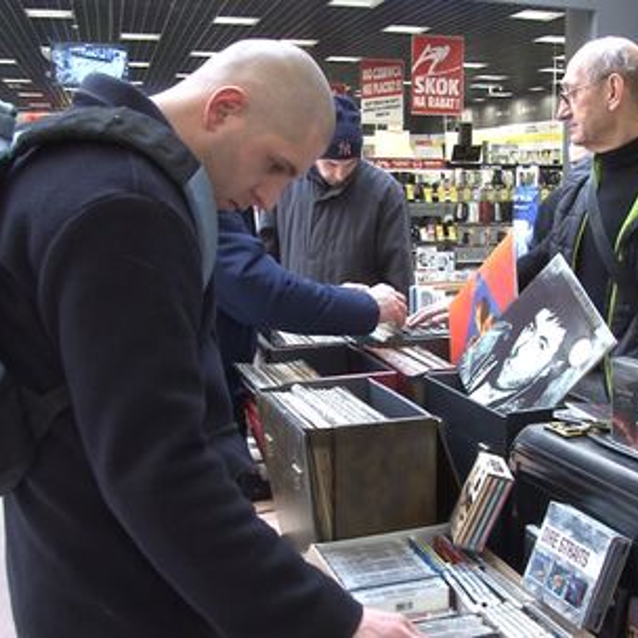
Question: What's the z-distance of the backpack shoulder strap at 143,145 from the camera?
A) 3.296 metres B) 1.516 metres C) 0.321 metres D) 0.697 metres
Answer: B

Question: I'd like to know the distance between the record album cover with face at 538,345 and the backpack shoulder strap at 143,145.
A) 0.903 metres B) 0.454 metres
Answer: A

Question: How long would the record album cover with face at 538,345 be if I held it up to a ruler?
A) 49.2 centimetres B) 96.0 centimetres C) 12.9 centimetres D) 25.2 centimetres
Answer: D

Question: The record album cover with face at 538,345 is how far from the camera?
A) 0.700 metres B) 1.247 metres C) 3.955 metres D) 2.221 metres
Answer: D

